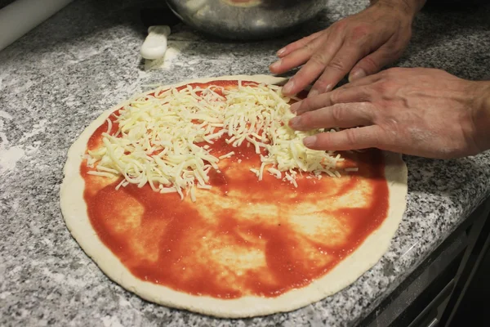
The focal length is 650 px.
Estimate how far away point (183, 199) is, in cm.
69.0
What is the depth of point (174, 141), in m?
0.73
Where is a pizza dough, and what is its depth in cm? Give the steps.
Location: (239, 303)
Endpoints: (68, 227), (384, 252)
Apparent size = √((384 - 68)² + (252 - 227)²) = 317 px
Real size ≈ 31.0 cm
Depth = focal length · real size / apparent size = 650 · 31.0 / 317 = 63.6 cm
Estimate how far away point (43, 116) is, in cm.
82.5
